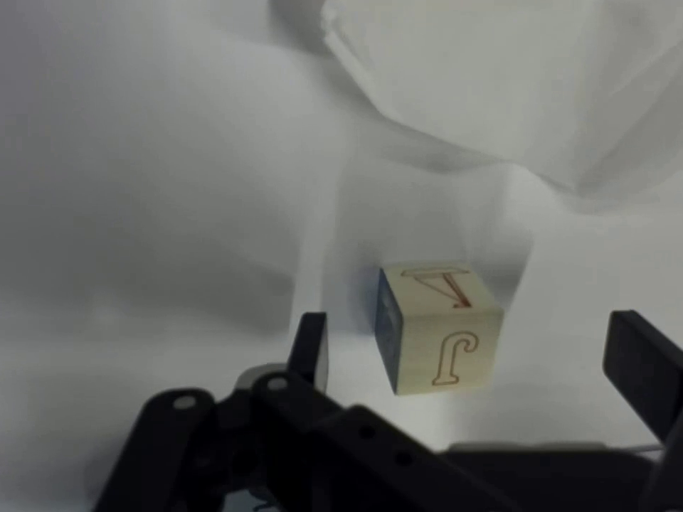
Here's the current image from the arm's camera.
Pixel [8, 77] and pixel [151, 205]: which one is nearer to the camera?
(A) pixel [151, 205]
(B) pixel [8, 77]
(B)
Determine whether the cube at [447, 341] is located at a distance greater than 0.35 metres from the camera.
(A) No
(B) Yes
(A)
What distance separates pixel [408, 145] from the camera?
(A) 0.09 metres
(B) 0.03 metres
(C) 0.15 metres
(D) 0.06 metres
(C)
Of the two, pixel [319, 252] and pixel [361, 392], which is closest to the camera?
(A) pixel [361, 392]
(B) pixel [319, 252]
(B)
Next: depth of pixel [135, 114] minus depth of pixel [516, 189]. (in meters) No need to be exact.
-0.03 metres.
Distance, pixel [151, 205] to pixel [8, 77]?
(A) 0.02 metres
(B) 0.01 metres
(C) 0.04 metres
(C)
